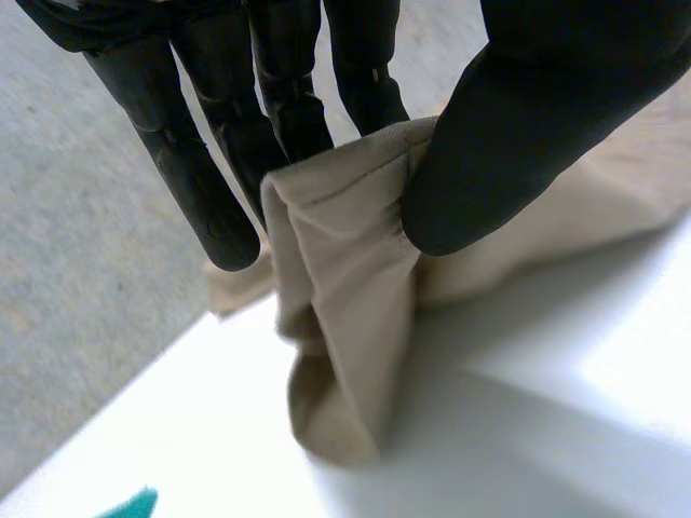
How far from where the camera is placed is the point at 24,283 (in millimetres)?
493

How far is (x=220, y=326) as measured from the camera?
19.39 inches

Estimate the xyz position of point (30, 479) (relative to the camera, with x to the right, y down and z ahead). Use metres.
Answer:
(-0.369, 0.254, 0.492)

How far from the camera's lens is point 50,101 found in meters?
0.49

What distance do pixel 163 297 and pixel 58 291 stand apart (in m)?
0.12

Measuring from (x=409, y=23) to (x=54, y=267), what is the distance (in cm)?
66.0

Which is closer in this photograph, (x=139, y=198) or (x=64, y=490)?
(x=64, y=490)

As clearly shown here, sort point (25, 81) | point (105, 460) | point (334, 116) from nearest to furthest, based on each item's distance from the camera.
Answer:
point (105, 460), point (25, 81), point (334, 116)

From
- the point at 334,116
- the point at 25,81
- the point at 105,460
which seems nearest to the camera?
the point at 105,460

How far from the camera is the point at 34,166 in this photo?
49.1cm

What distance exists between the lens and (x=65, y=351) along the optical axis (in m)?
0.52

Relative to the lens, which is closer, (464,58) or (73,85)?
(73,85)

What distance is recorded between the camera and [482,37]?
0.80 metres

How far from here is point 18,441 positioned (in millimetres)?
499

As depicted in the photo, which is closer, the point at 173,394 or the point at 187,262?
the point at 173,394

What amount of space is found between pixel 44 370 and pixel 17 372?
26mm

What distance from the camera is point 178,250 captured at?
1.871 ft

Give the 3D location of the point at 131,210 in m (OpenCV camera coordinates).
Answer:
(-0.276, -0.066, 0.541)

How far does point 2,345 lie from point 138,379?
0.15 m

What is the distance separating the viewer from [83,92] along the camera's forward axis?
20.09 inches

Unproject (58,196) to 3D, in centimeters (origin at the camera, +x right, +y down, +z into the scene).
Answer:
(-34.5, -7.9, 50.4)

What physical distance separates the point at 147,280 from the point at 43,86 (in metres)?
0.26

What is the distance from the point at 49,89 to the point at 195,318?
32.9cm
